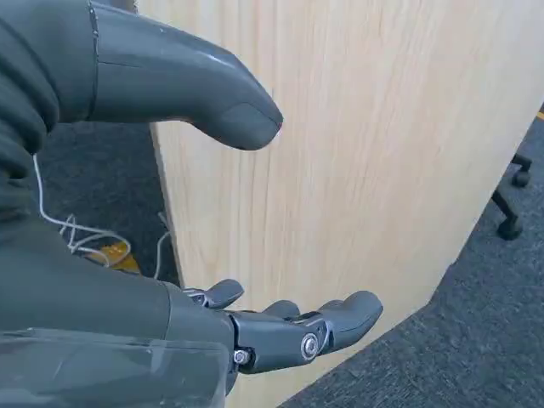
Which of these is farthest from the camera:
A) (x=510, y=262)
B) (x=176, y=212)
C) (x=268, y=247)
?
(x=510, y=262)

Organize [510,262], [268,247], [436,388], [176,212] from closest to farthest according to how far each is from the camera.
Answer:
[176,212]
[268,247]
[436,388]
[510,262]

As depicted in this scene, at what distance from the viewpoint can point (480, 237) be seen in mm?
1134

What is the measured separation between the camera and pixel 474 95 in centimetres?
42.4

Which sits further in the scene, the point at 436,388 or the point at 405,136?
the point at 436,388

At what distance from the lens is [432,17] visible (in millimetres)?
310

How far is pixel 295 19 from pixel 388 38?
0.317 feet

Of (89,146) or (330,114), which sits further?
(89,146)

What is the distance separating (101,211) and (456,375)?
1.003m

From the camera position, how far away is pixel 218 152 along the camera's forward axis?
0.276m

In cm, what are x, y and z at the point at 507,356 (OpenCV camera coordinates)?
(55.2, 35.7, 83.4)

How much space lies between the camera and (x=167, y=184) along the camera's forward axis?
27.0cm

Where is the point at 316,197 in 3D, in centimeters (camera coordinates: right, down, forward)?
(4.6, -0.6, 37.4)

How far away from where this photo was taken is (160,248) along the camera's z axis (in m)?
0.990

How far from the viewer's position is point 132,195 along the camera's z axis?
113.1cm

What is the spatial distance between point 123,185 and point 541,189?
1524 mm

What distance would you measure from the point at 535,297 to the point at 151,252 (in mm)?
1047

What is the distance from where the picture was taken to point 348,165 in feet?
1.219

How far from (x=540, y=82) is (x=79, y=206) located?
1.108 metres

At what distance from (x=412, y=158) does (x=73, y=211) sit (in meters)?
0.963

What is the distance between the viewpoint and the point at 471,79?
0.401 m

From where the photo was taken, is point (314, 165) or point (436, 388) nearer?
point (314, 165)

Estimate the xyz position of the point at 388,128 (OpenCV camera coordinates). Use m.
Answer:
(0.118, -0.076, 0.371)
